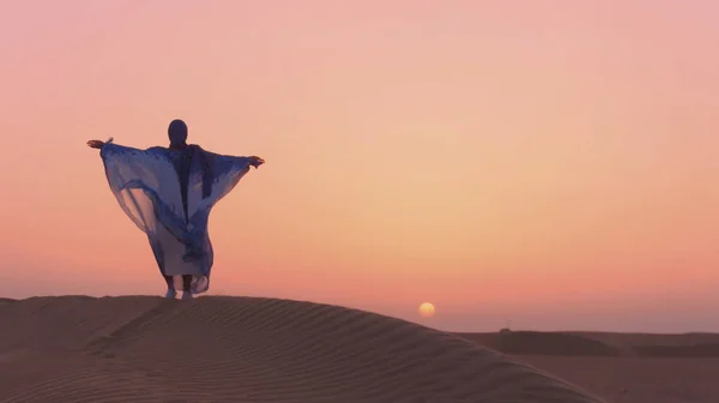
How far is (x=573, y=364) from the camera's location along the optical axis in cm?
1683

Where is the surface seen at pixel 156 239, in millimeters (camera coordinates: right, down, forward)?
(-2762, 513, 11523)

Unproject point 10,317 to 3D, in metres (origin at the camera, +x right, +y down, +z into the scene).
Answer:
(-5.15, 1.71, 12.50)

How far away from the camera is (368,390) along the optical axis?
669 cm

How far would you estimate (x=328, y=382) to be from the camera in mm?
7031

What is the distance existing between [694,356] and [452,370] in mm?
15486

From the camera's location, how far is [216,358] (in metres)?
8.35

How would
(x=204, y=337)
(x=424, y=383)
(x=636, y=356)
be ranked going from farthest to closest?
(x=636, y=356) > (x=204, y=337) > (x=424, y=383)

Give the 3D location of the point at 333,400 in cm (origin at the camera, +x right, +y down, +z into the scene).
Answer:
(-20, 151, 647)

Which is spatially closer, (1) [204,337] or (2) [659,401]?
(1) [204,337]

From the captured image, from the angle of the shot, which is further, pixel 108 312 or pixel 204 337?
pixel 108 312

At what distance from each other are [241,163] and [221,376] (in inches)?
202

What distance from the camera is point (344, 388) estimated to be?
6.81 metres

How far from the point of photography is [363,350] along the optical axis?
757 cm

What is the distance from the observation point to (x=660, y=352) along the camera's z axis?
20.5 metres

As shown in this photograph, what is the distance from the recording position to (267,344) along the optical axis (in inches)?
338

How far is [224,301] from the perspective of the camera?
10.7m

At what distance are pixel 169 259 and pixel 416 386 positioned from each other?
582 cm

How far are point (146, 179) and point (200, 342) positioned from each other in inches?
128

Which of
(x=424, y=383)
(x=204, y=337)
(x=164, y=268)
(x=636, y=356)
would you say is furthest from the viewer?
(x=636, y=356)

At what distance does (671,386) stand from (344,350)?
7598 mm

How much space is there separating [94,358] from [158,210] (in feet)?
10.3

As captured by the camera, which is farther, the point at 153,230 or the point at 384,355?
the point at 153,230
